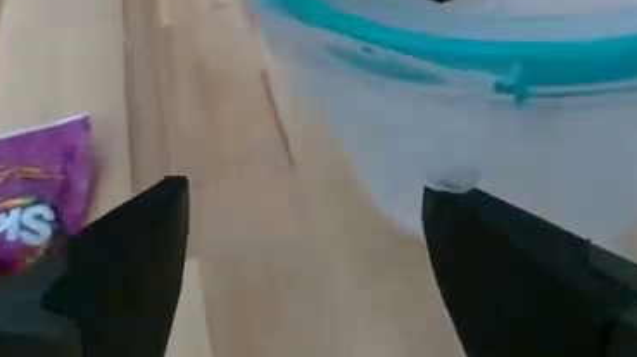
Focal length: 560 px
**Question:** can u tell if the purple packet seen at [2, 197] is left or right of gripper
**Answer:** left

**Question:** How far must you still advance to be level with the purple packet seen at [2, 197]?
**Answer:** approx. 7.2cm

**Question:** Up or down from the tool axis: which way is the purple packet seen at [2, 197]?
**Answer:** down

